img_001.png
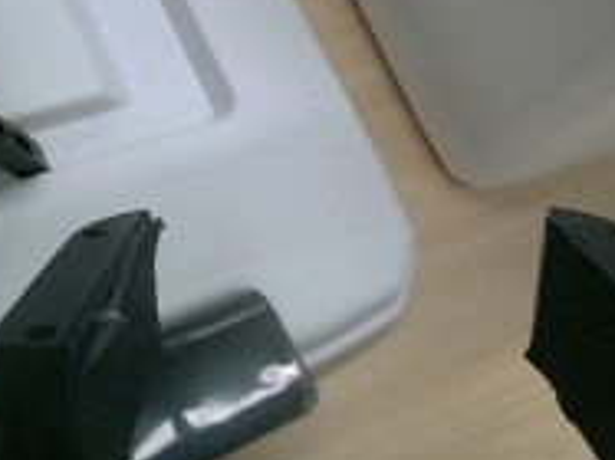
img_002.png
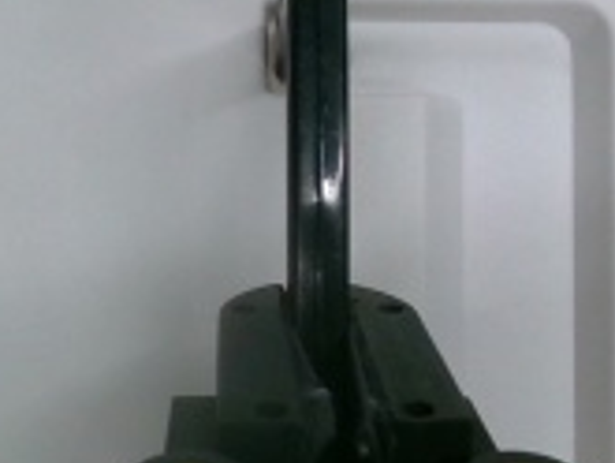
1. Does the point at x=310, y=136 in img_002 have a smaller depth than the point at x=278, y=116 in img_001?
yes
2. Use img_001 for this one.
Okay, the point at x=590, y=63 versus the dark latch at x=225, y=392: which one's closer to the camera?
the dark latch at x=225, y=392
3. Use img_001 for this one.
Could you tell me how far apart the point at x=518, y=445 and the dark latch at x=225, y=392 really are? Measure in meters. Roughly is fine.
approximately 0.11 meters
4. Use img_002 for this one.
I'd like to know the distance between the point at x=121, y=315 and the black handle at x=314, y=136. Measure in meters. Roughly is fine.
approximately 0.08 meters
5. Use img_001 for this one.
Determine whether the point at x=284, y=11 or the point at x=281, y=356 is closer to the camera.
the point at x=281, y=356
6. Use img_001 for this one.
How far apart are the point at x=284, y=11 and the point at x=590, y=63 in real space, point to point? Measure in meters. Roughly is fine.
approximately 0.09 meters
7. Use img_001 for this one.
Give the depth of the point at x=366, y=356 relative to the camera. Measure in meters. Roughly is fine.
approximately 0.20 meters
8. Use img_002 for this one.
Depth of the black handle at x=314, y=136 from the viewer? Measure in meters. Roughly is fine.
approximately 0.10 meters
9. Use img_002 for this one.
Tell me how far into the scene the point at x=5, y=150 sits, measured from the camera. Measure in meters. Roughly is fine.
approximately 0.16 meters
